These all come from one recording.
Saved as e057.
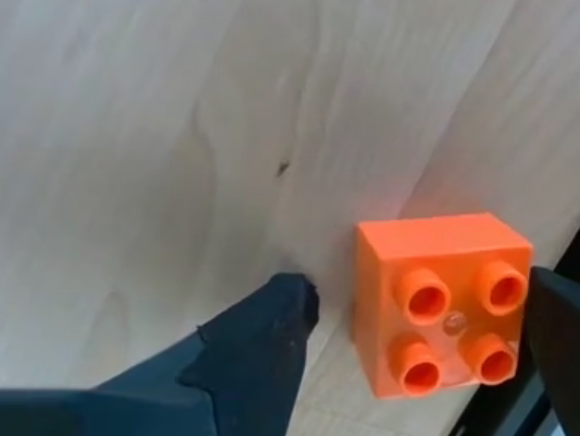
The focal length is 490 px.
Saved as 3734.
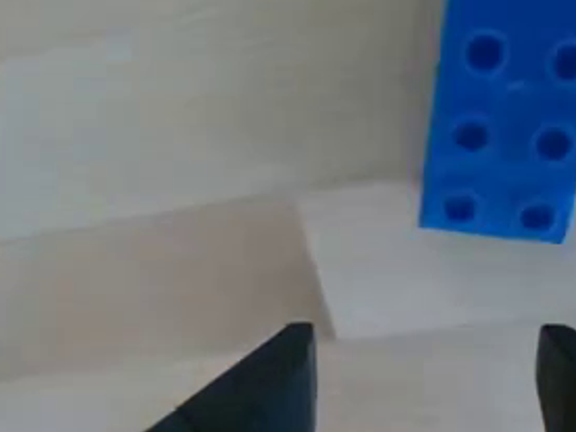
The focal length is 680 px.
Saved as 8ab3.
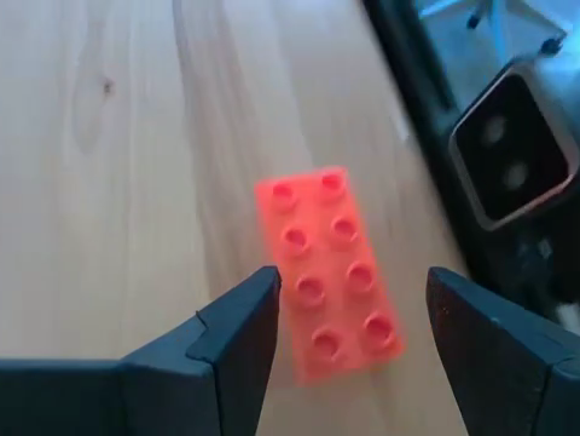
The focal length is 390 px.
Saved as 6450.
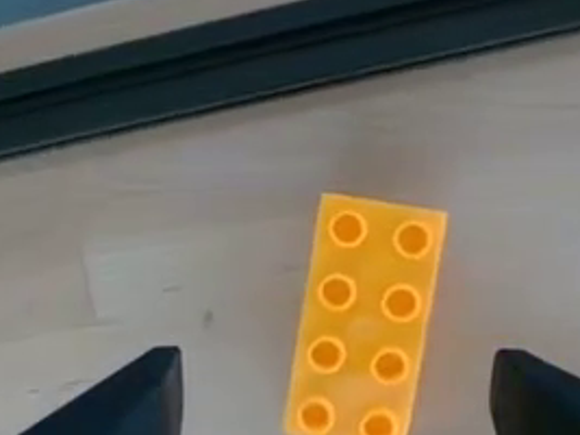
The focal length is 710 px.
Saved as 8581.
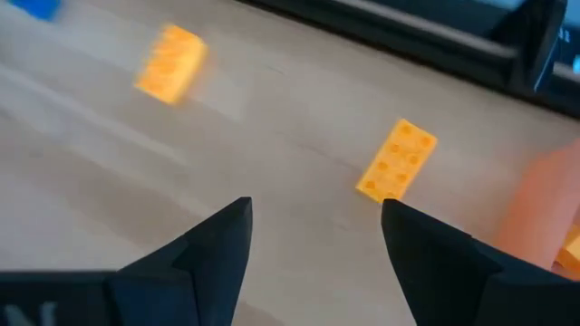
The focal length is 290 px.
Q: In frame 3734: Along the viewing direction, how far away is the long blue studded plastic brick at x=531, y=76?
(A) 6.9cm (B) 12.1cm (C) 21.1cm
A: (B)
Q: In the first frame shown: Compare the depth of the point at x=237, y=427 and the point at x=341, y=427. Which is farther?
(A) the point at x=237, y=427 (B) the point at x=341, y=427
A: (B)
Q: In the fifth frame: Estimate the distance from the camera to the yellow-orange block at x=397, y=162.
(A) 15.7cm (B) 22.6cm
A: (B)
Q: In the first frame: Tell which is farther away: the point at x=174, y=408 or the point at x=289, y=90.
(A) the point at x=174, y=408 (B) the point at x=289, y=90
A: (B)
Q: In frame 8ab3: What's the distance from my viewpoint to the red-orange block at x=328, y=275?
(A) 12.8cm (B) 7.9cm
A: (A)
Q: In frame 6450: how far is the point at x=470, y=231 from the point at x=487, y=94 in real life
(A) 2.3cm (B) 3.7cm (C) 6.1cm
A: (B)
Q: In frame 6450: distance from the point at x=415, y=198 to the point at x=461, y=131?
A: 2.2cm
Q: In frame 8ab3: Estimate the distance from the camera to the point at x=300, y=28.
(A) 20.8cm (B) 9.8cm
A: (A)
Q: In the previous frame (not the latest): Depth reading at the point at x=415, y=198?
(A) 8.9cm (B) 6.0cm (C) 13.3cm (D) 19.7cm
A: (D)
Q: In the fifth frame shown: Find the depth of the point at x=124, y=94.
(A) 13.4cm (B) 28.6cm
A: (B)
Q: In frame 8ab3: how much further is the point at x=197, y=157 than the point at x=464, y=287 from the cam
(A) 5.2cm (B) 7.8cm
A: (B)
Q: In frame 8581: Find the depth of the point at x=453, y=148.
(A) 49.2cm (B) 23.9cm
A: (B)
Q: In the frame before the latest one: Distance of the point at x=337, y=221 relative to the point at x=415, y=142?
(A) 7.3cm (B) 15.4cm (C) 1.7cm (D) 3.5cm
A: (D)
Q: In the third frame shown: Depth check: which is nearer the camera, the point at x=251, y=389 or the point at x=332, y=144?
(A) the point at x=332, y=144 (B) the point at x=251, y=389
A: (B)
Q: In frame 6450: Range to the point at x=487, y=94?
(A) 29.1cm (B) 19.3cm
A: (B)
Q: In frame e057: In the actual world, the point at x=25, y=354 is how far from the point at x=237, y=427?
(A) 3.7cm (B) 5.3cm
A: (B)
